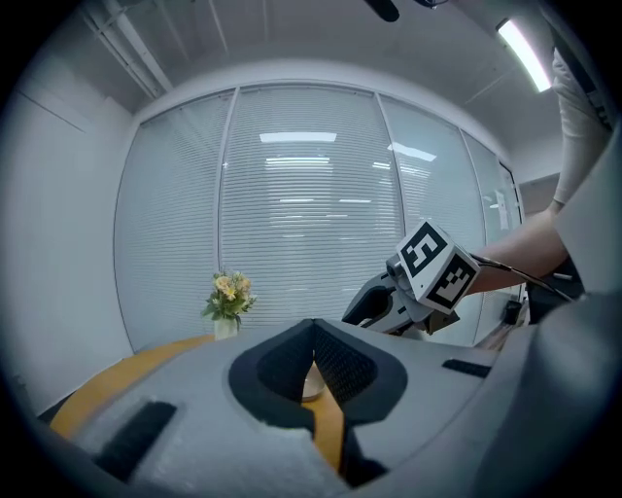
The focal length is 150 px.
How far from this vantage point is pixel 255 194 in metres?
0.745

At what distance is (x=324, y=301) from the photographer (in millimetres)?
761

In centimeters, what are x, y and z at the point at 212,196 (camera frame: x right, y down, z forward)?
(-55.7, -28.9, 71.8)

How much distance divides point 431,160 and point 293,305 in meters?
1.433

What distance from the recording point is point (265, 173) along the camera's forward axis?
0.750m

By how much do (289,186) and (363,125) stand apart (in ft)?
2.289

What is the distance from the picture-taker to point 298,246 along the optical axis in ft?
2.484

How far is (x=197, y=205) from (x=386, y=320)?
0.985 metres

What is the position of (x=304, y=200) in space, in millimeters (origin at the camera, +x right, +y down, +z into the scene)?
(-31, -252, 762)

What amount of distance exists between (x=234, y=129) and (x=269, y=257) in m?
0.862

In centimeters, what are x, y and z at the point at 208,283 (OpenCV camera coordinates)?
(-56.9, 20.0, 71.1)

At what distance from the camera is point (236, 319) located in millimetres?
362

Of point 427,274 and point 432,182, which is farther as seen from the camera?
point 432,182

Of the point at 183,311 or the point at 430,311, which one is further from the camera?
the point at 183,311

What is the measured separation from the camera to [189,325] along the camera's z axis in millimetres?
691

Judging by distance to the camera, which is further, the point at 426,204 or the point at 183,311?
the point at 426,204

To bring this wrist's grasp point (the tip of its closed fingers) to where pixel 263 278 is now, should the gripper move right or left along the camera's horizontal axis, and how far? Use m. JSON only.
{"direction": "left", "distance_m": 0.254}

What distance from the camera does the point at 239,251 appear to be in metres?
0.736

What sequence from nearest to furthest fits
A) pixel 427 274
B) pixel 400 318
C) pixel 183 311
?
pixel 427 274, pixel 400 318, pixel 183 311

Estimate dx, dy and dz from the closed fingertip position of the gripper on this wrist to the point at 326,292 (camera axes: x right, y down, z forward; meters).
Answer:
(0.075, 0.185, 0.653)

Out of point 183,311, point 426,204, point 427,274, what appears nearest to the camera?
point 427,274

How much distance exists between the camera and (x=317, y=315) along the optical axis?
75.5 centimetres

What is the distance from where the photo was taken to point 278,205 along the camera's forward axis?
753mm

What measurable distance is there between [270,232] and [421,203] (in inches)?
38.18

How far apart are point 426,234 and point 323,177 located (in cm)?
73.8

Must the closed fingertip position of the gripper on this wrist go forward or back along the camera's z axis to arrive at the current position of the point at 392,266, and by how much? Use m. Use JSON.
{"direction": "forward", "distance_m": 0.070}

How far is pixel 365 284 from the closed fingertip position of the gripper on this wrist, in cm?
15.8
